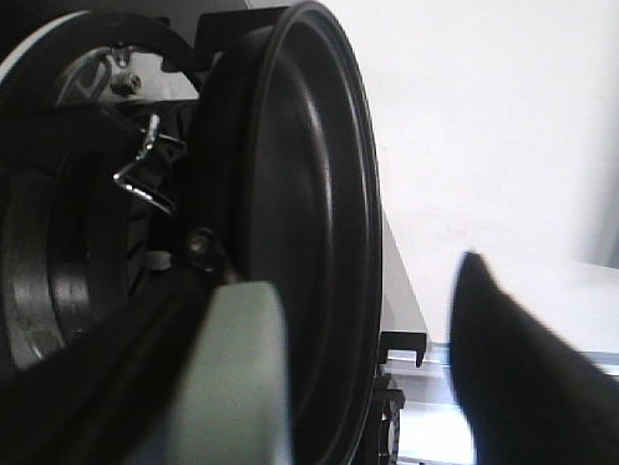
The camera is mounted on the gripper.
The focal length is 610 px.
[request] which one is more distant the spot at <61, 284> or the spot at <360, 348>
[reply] The spot at <360, 348>.
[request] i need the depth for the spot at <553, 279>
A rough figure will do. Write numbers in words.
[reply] Eighty-six centimetres.
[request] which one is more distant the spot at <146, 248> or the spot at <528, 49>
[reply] The spot at <528, 49>.
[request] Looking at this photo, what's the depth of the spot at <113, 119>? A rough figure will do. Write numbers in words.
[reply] Thirteen centimetres.
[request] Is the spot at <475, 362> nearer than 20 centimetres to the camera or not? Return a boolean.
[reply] True
